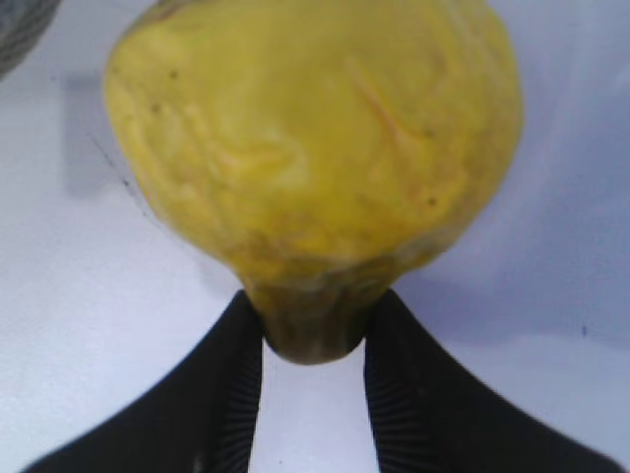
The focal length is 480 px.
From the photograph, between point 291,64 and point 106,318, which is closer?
point 291,64

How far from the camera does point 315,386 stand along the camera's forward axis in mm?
140

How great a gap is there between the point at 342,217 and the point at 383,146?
0.045 feet

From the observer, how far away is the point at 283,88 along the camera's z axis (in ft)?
0.26

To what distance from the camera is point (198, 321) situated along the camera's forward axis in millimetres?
141

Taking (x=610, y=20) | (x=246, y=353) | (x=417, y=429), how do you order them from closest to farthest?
(x=417, y=429)
(x=246, y=353)
(x=610, y=20)

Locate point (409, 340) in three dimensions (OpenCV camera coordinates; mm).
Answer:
(17, 23, 91)

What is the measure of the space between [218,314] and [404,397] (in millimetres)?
75

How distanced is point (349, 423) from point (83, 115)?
11.3 cm

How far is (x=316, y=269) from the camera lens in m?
0.09

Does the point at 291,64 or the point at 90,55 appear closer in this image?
the point at 291,64

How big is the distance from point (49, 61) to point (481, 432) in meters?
0.13

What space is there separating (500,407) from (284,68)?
0.201 ft

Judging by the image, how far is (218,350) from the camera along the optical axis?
0.09 meters

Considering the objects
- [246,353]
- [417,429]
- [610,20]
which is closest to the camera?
[417,429]

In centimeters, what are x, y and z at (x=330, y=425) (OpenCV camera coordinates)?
(0.4, 6.0, 14.1)

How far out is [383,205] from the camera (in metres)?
0.08

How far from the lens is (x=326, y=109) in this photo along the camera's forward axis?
78mm

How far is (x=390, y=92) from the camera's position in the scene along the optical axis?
8.2 centimetres

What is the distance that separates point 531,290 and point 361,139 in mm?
81

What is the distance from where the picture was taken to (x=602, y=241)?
0.13 meters

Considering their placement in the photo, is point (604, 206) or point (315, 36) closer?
point (315, 36)

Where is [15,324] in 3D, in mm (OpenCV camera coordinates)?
(-89, 31, 143)
